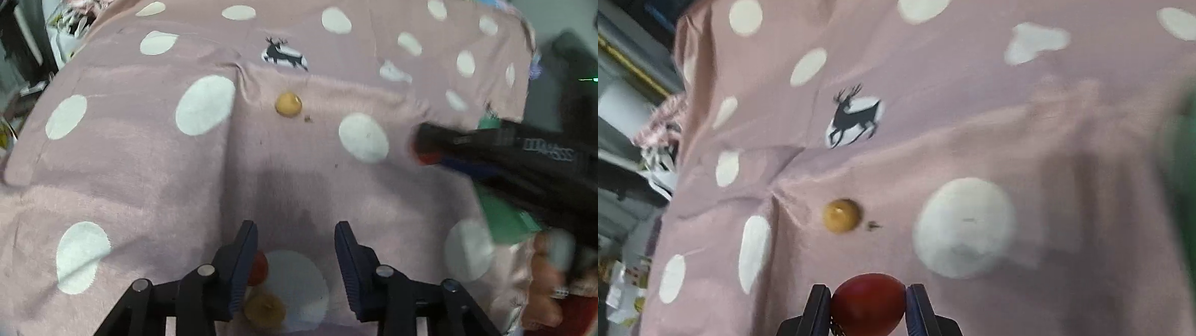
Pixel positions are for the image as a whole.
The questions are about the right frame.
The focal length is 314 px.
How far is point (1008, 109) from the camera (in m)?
0.187
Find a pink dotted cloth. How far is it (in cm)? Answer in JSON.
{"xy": [999, 118], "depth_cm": 19.1}
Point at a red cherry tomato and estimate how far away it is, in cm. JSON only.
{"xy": [867, 309], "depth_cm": 10.9}
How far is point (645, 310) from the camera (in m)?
0.375
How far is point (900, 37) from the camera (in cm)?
32.8
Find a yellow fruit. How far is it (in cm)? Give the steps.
Location: (841, 215)
Endpoints: (823, 222), (862, 209)
Span in pixels = sqrt((862 - 823)**2 + (222 - 209)**2) = 41 px
True span ~ 3.2 cm
Depth = focal length * true span / span in pixels = 314 * 3.2 / 41 = 24.5 cm
